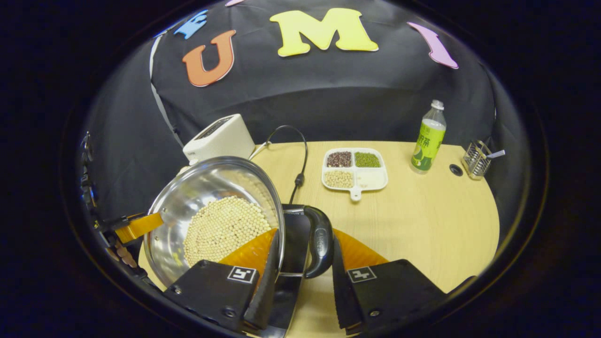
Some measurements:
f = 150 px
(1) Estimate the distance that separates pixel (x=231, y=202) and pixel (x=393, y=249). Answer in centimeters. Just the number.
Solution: 30.6
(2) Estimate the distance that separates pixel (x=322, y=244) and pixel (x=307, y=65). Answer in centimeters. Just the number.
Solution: 57.5
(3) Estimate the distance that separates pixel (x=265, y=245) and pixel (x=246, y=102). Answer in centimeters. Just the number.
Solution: 59.6
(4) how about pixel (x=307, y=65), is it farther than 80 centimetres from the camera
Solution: no
